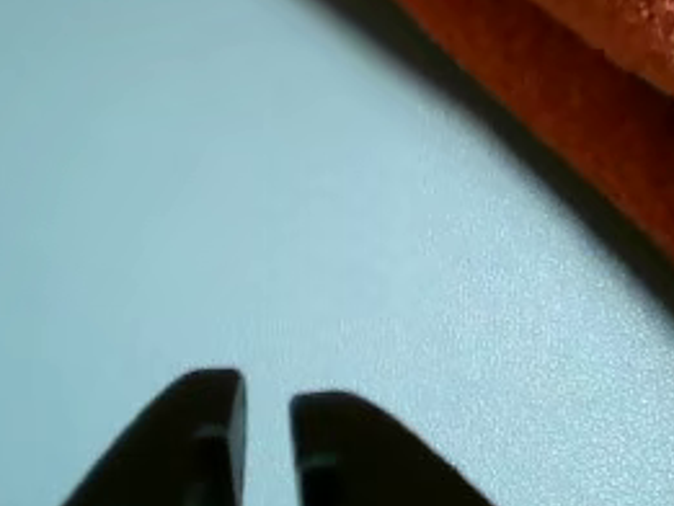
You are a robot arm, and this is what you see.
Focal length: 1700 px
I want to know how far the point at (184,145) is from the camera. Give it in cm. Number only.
25.3
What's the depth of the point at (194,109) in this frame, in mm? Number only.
257
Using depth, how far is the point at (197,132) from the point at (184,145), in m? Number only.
0.003
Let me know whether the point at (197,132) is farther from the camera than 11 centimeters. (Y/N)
Y
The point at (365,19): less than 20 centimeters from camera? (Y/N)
N
